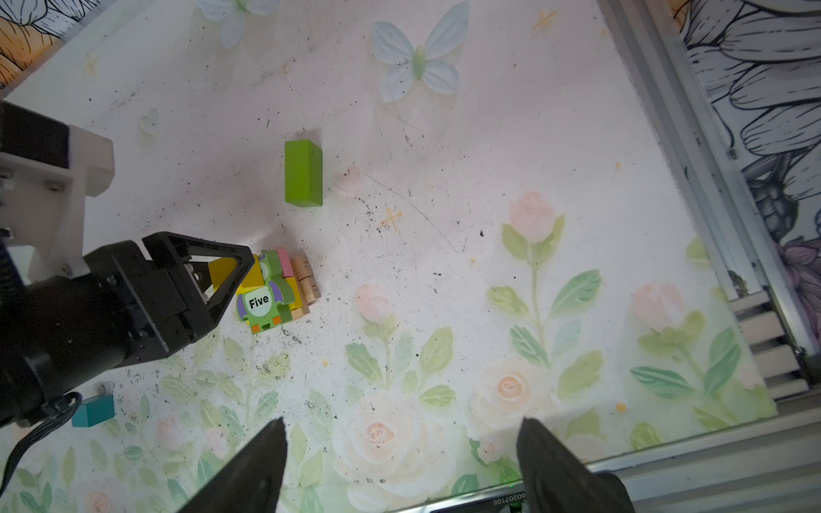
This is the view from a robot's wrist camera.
> What is the forward (approach-axis) distance from the jaw tips to the lime-green wooden bar @ 304,174 (inches)? Answer in a sentence.
It's 10.0 in.
> How far is the lime-green wooden bar @ 304,174 displaced sideways from the gripper fingers (inches)? Tell me briefly.
Best guess: 3.9 in left.
